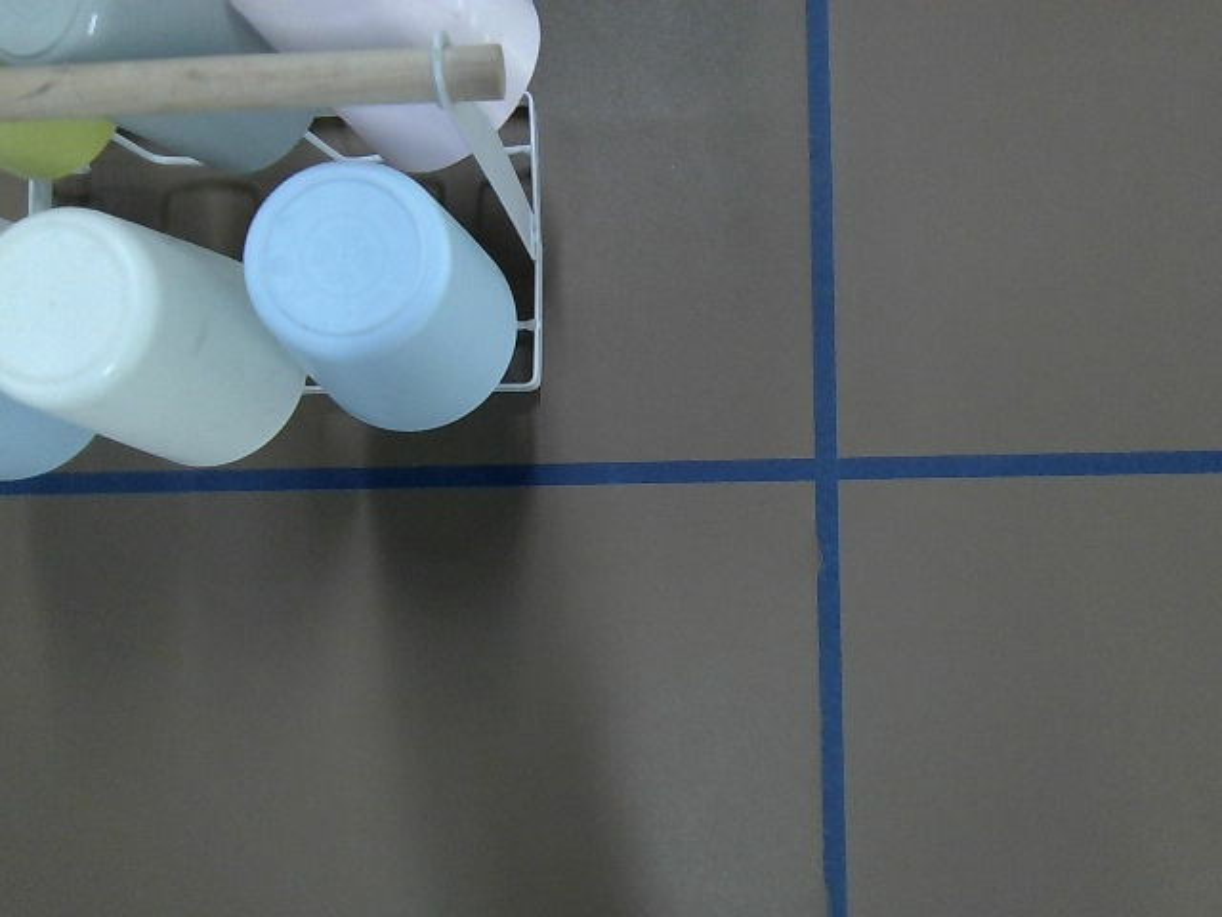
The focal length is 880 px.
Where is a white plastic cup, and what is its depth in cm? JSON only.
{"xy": [392, 306], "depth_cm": 23.7}
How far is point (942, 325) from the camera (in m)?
0.390
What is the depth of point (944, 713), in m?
0.383
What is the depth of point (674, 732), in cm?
38.7
